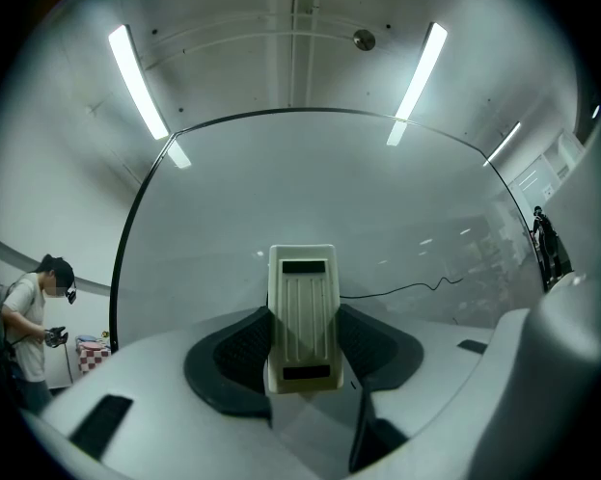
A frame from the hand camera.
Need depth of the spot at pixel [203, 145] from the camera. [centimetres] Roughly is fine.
It's 22 centimetres away.
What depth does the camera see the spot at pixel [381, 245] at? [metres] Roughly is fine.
The depth is 0.15 metres.
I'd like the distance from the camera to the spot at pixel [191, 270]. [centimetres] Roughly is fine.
Depth: 14 centimetres.
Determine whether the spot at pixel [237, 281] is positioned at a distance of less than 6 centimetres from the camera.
no
